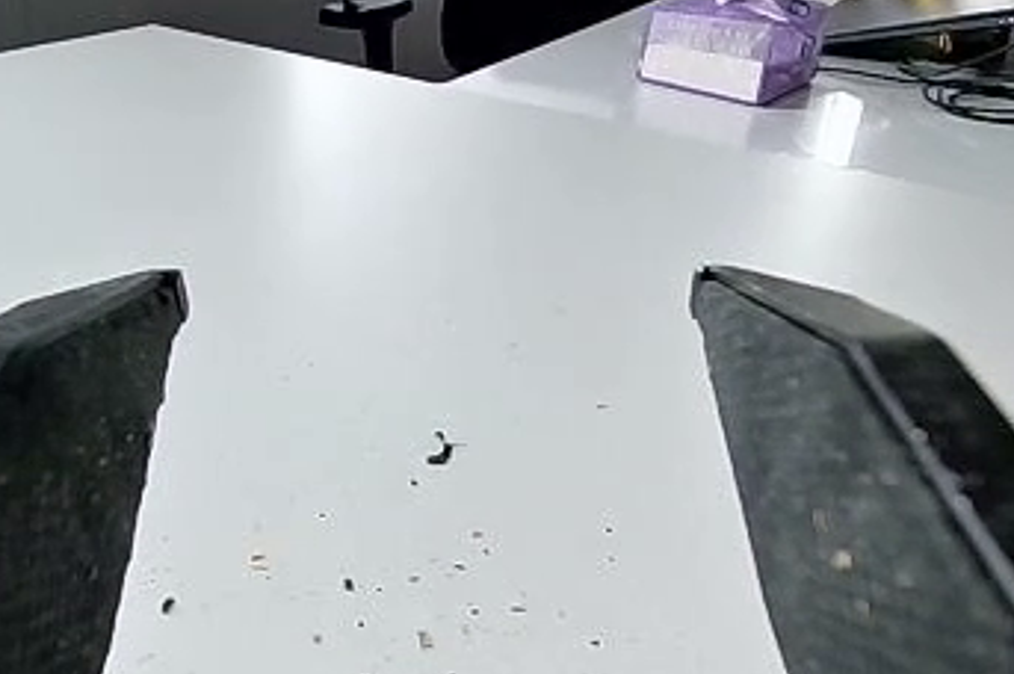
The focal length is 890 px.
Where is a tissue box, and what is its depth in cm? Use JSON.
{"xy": [749, 45], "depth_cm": 62.5}
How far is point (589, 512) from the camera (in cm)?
23.9
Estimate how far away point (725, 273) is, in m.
0.096
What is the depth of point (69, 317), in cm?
7.9
